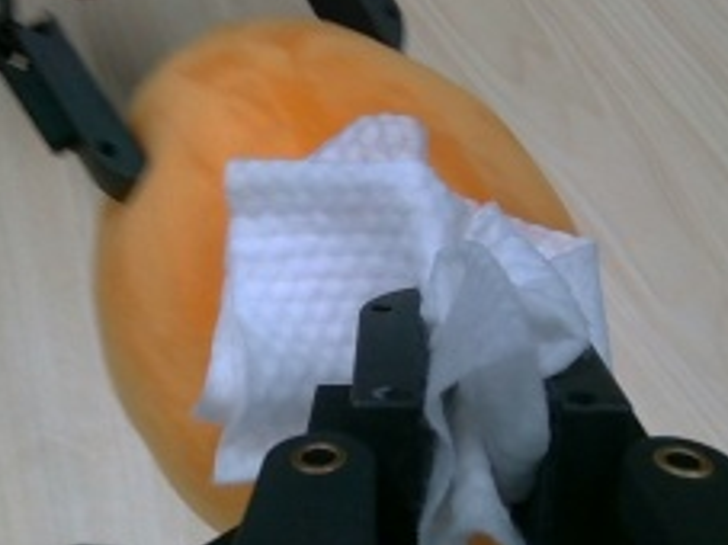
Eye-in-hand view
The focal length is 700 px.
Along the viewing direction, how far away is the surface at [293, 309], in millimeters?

102

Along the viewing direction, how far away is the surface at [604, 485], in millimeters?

74

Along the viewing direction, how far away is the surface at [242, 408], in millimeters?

97

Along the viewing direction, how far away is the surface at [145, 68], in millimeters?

296

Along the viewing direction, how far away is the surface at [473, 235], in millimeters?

99

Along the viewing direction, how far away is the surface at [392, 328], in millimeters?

88

